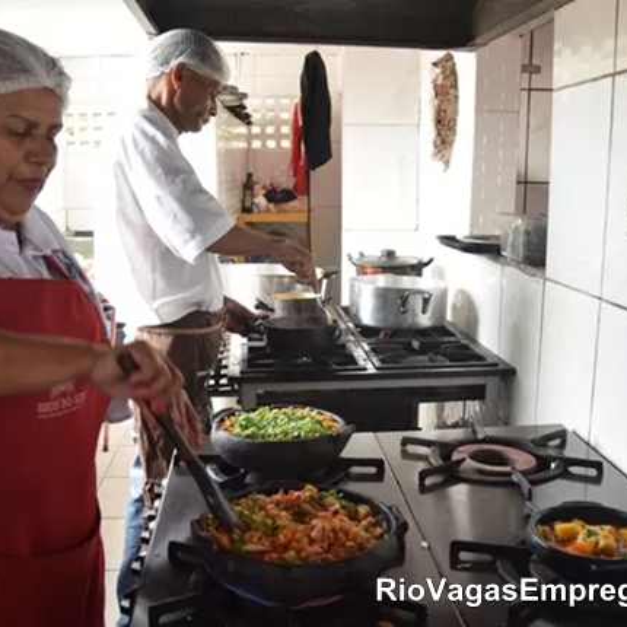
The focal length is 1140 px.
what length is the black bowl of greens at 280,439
0.8 ft

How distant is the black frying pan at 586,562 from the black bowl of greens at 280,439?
2.0 ft

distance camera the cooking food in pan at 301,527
5.6 ft

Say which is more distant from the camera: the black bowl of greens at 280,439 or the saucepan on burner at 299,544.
the black bowl of greens

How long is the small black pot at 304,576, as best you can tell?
1.0 ft

